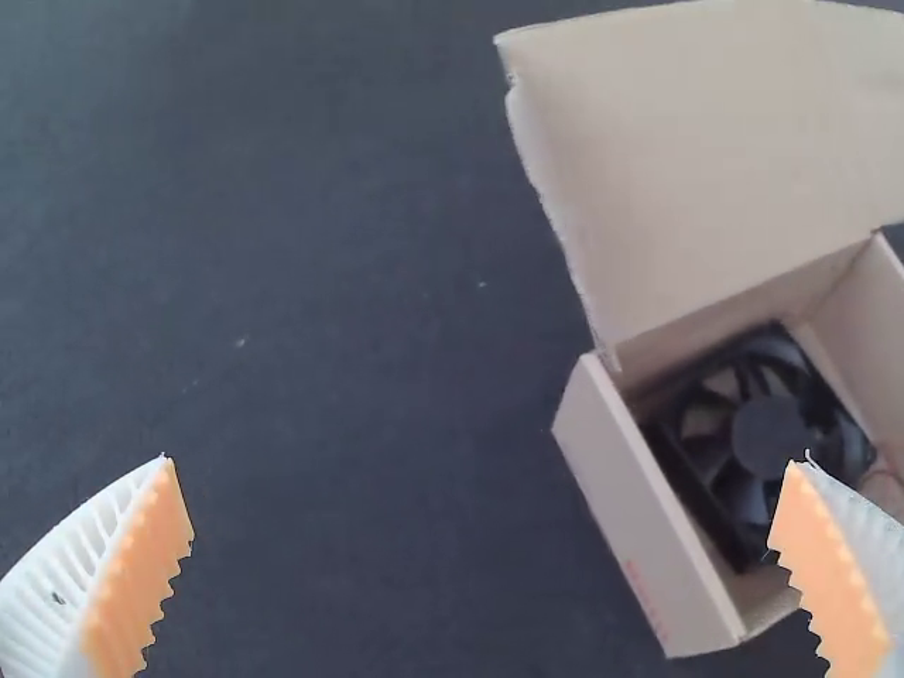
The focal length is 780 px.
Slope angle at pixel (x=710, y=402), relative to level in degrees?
8 deg.
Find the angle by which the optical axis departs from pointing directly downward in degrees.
27 deg.
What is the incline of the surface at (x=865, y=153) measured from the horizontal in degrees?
63 deg.
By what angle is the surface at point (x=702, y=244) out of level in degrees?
31 deg.
